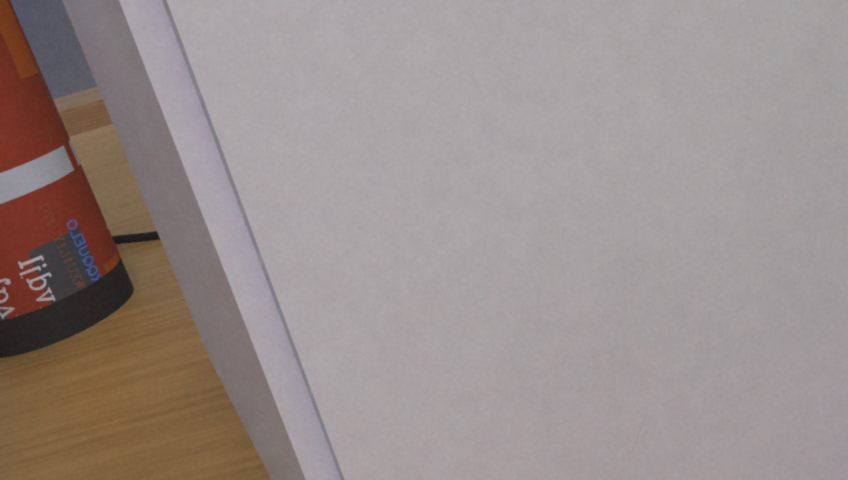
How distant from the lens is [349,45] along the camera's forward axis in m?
0.097

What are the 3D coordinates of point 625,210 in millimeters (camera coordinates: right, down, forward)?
(27, -4, 117)

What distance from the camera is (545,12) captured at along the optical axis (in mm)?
106

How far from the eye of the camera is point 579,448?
0.122 m

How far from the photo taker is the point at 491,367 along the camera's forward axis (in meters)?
0.114

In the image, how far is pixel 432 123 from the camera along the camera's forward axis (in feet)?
0.338

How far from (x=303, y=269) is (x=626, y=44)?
1.96 inches

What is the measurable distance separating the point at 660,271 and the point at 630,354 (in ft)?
0.040

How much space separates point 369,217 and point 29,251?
26.0cm

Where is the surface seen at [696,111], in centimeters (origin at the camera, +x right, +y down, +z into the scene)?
(3.7, -1.7, 11.8)

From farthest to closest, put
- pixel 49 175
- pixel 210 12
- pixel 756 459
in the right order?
pixel 49 175 > pixel 756 459 > pixel 210 12

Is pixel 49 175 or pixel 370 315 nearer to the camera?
pixel 370 315

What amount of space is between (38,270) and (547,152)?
0.268 meters

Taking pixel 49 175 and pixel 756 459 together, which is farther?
pixel 49 175

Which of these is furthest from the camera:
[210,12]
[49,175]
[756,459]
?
[49,175]

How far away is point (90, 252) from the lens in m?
0.340

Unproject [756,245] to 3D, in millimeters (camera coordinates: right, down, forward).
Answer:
(48, 1, 127)

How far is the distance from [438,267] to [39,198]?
0.852ft

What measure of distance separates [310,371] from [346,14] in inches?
1.63

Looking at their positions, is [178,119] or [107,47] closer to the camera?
[178,119]

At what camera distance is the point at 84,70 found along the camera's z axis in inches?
151.66

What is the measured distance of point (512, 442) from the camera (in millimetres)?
118

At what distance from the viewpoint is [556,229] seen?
4.45 inches
